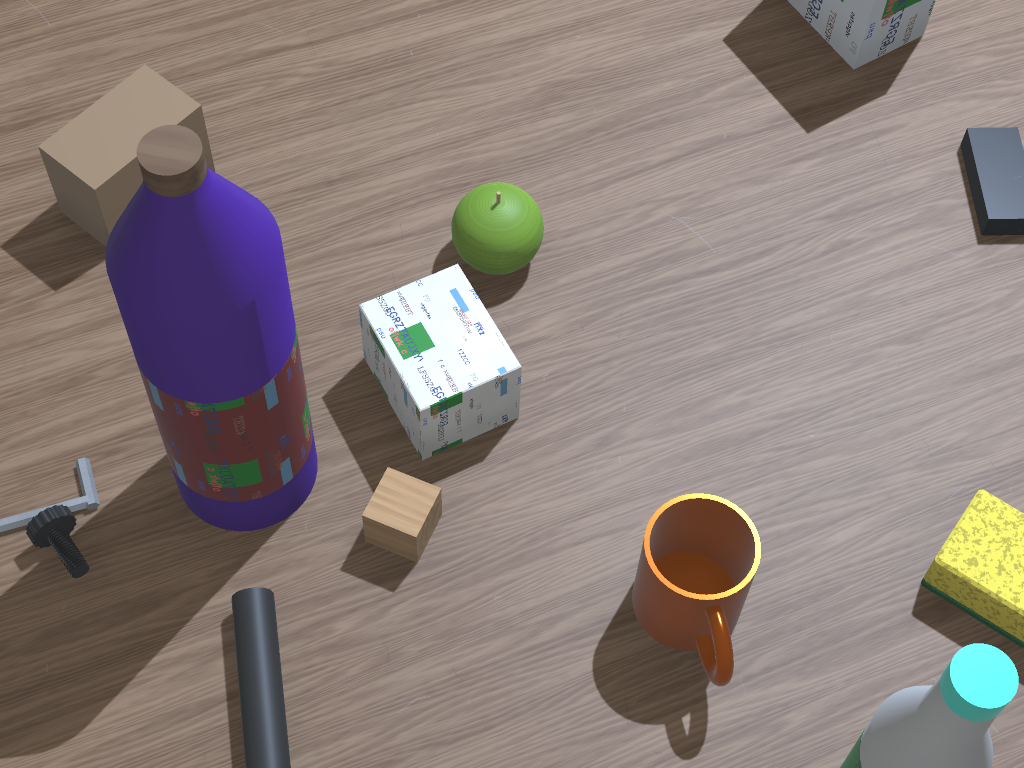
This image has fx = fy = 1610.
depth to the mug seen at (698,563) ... 97.9 centimetres
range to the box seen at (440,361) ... 97.9 centimetres
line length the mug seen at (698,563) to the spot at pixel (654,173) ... 30.3 centimetres
